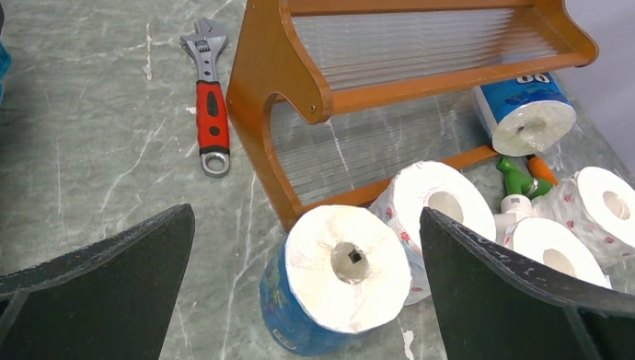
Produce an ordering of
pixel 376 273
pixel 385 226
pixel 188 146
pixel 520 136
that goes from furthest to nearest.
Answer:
pixel 520 136, pixel 188 146, pixel 385 226, pixel 376 273

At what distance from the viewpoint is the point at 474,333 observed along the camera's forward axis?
10.1cm

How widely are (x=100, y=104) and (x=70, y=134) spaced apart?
5.1 centimetres

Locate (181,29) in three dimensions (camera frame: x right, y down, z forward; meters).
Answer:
(-0.189, -0.211, 0.547)

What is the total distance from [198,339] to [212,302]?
0.110ft

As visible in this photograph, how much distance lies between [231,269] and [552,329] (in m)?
0.355

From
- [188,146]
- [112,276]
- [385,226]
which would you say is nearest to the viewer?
[112,276]

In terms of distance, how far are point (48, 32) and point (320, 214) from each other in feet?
1.340

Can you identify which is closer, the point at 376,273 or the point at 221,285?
the point at 376,273

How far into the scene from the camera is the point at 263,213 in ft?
1.441

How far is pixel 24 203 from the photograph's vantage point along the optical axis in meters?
0.363

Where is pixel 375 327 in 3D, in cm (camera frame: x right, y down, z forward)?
(4.4, 11.1, 30.2)

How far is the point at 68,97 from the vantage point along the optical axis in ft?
1.424

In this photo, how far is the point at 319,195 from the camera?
1.559ft

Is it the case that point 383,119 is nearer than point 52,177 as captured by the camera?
No

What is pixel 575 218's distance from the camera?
0.459 meters

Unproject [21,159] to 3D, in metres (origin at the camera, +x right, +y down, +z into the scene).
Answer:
(-0.287, -0.020, 0.383)

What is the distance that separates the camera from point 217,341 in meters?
0.357

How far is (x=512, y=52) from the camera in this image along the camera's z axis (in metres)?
0.498

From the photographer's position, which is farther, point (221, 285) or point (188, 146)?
point (188, 146)

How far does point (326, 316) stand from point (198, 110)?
0.290 metres

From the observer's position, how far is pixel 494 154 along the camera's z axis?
0.590 m

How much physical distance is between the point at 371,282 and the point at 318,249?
0.049 meters
